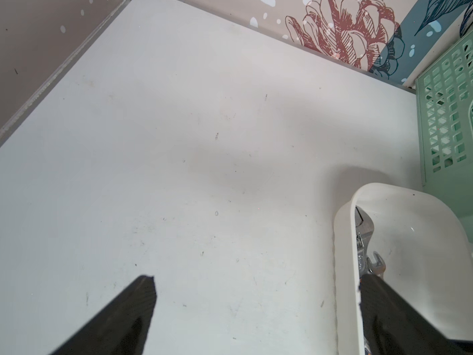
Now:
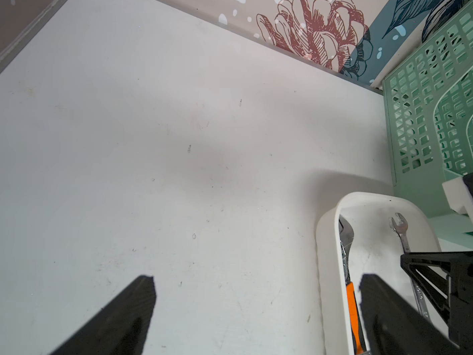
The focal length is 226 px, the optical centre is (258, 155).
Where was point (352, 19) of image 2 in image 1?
[381, 16]
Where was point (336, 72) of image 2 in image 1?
[365, 71]
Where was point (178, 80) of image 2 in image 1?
[210, 77]
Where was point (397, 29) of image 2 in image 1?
[431, 25]
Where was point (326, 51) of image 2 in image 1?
[355, 50]
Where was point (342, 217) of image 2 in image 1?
[361, 210]
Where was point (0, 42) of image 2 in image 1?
[71, 46]
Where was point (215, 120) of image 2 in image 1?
[241, 113]
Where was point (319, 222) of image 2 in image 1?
[337, 213]
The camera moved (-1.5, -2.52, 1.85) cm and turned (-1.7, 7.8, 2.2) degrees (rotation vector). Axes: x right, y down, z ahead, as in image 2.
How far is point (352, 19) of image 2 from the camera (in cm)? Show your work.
In image 1: (381, 16)
Lens distortion: small, but non-square pixels can throw off triangulation
Depth by eye ≈ 45.1 cm
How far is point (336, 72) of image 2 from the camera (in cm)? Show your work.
In image 1: (365, 71)
Lens distortion: small, but non-square pixels can throw off triangulation
Depth by eye ≈ 53.7 cm
